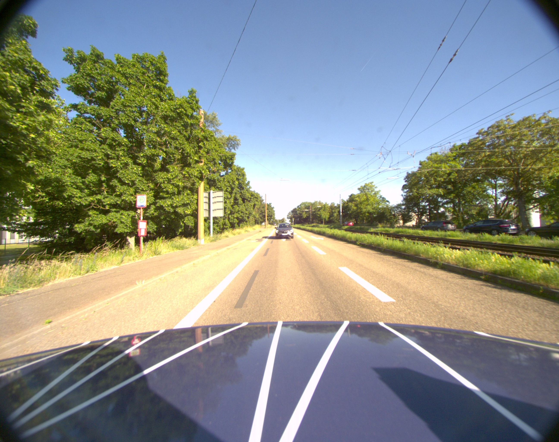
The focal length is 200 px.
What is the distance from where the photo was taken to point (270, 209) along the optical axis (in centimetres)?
7026

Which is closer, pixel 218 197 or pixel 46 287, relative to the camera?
pixel 46 287

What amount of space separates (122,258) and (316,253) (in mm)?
8423

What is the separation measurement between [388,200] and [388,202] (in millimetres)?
4528

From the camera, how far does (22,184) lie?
508 cm

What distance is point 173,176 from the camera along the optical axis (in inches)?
483

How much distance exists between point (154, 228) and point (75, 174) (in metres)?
5.03

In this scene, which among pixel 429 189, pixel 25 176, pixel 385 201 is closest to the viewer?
pixel 25 176

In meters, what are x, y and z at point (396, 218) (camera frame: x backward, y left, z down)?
(-53.48, -31.71, -1.26)

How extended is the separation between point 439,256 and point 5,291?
39.8ft

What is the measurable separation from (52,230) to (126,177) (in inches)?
634

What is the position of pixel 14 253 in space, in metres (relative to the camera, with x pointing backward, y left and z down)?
(-25.06, 33.92, 3.92)

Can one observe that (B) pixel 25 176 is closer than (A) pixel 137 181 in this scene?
Yes

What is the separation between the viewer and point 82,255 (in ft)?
67.0

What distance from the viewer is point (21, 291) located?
16.2ft

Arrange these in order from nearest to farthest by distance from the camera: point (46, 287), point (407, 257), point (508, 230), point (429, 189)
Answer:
point (46, 287), point (407, 257), point (508, 230), point (429, 189)

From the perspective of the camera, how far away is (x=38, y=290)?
516cm

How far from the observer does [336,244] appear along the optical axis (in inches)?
545

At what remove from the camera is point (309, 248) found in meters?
12.2

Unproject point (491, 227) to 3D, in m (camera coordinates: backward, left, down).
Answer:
(-19.05, -20.46, 0.45)

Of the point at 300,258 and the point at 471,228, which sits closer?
the point at 300,258

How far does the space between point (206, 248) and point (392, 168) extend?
624 inches

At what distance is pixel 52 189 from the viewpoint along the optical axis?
9992 mm
